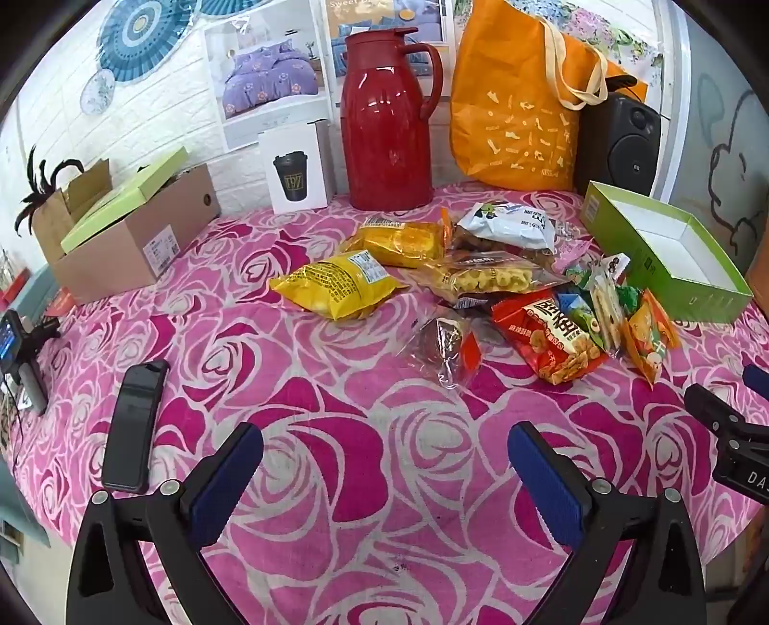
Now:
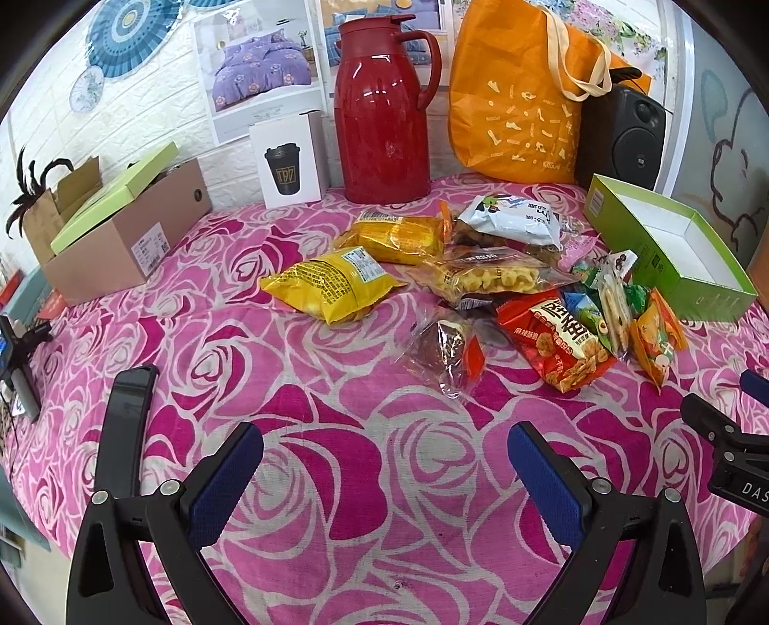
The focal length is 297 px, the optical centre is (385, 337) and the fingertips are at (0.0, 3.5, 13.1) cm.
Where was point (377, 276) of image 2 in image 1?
[381, 278]
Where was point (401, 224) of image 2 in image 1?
[403, 229]
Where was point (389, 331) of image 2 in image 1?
[391, 329]
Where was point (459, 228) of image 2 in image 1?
[458, 233]
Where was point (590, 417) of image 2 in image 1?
[583, 410]
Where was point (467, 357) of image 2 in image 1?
[464, 352]
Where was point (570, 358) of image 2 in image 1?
[561, 353]
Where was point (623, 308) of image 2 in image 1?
[614, 307]
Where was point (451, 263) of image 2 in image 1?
[450, 265]
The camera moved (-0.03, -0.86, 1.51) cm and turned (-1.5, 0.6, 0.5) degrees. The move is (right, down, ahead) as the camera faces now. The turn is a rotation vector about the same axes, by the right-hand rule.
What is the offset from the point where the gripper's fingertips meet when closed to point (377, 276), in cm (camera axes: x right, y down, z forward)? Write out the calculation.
Match in image 1: (381, 278)
Lens distortion: small
Corrected for the turn = (381, 278) rotated by (1.5, -0.6, -0.5) degrees = (377, 270)
Shift in y = 270 - 276 = -6 px, too small to triangulate
Depth ≈ 24.4 cm
Right of the camera = (x - centre x) * depth / focal length = (377 - 385) * 24.4 / 297 = -0.7 cm
Down from the camera = (y - centre y) * depth / focal length = (276 - 337) * 24.4 / 297 = -5.0 cm
Offset = (right, down, depth) - fingertips = (-0.7, -5.0, 24.4) - (0.0, 3.5, 13.1) = (-0.7, -8.5, 11.3) cm
If I closed now, would that point be between the fingertips? no
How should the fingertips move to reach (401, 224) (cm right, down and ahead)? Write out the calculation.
Match in image 1: (403, 229)
Lens distortion: small
Corrected for the turn = (403, 229) rotated by (1.5, -0.6, -0.5) degrees = (399, 220)
Shift in y = 220 - 224 = -4 px, too small to triangulate
Depth ≈ 26.4 cm
Right of the camera ≈ 1.4 cm
Down from the camera ≈ -10.7 cm
Offset = (right, down, depth) - fingertips = (1.4, -10.7, 26.4) - (0.0, 3.5, 13.1) = (1.4, -14.2, 13.3) cm
If I closed now, would that point be between the fingertips? no
